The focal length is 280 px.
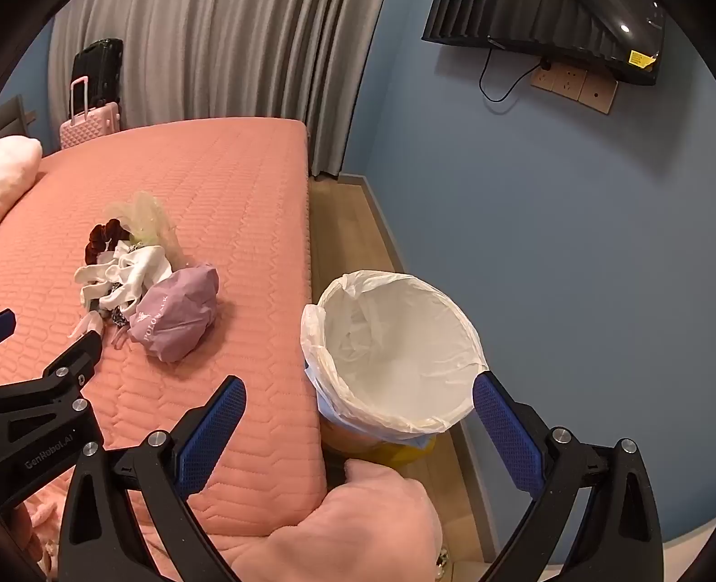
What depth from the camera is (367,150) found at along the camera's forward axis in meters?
1.670

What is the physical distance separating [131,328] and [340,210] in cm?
143.5

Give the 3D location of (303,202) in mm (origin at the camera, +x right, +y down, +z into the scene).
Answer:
(-117, -191, 581)

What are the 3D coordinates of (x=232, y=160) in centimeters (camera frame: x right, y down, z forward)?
(-35.1, -37.0, 67.7)

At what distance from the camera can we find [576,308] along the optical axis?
1.413ft

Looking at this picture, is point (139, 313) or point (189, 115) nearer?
point (139, 313)

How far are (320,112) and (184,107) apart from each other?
2.776 ft

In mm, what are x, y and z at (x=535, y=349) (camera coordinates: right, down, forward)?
(397, 128, 532)

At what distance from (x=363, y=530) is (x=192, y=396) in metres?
0.222

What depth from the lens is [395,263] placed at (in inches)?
49.70

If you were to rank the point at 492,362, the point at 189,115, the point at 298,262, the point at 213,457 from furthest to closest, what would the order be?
the point at 189,115, the point at 492,362, the point at 298,262, the point at 213,457

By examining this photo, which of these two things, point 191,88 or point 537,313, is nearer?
point 537,313

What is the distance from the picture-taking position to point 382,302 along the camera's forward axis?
1.482ft

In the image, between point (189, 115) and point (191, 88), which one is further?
point (189, 115)

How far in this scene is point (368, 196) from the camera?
1.671 meters

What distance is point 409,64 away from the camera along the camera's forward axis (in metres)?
1.076

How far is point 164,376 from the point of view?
256 mm

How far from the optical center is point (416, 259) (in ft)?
3.622

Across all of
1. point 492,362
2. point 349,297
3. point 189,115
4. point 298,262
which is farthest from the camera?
point 189,115

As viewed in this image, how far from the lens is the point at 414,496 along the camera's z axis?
9.26 inches

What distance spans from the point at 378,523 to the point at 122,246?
439 mm

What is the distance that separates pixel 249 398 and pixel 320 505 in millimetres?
138

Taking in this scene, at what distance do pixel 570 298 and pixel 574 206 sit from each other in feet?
0.610
